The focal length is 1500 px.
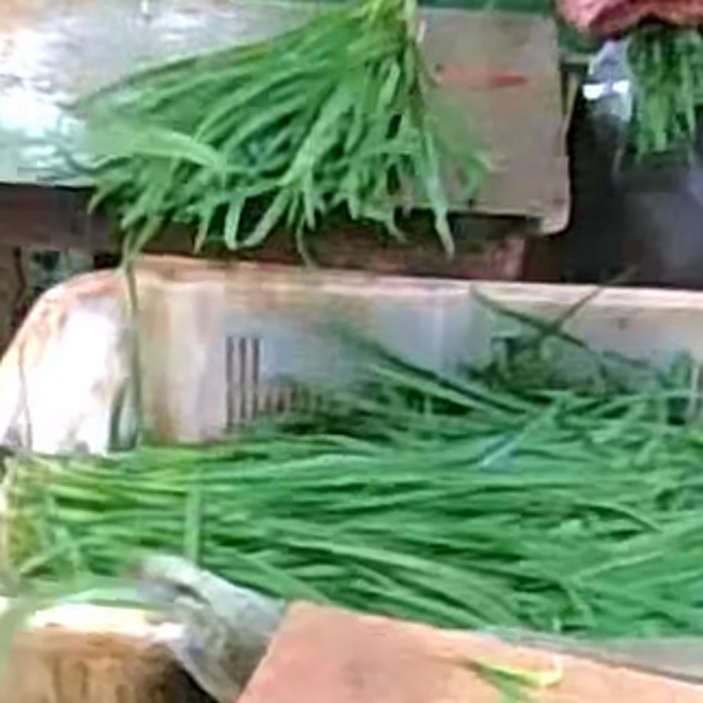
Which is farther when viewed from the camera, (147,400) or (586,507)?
(147,400)

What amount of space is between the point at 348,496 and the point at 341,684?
298 millimetres

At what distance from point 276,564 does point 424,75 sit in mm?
587

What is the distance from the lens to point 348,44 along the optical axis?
1.302 meters

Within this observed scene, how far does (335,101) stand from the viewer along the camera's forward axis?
1.218 m

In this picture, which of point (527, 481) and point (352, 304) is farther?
point (352, 304)

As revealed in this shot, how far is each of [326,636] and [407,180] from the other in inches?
20.14

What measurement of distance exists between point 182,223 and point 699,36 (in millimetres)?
440

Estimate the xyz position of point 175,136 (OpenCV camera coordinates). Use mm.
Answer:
(-139, -170, 1191)

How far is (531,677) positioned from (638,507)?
28.0 centimetres

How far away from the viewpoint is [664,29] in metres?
1.240

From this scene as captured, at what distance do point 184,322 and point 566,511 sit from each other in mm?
359

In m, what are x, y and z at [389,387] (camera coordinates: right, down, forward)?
(0.030, 0.029, 1.186)

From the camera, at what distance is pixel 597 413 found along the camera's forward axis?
1.108 m

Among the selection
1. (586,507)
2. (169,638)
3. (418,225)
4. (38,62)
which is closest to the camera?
(169,638)

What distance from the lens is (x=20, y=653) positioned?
2.762 ft

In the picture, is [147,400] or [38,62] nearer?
[147,400]

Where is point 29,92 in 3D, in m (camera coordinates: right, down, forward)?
(-0.290, -0.233, 1.351)

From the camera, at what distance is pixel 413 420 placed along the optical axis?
118.4 centimetres

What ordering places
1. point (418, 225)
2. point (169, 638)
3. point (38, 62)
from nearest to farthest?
point (169, 638) < point (418, 225) < point (38, 62)

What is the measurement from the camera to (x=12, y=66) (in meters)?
1.405

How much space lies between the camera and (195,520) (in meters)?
0.975

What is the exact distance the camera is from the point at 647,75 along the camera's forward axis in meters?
1.261
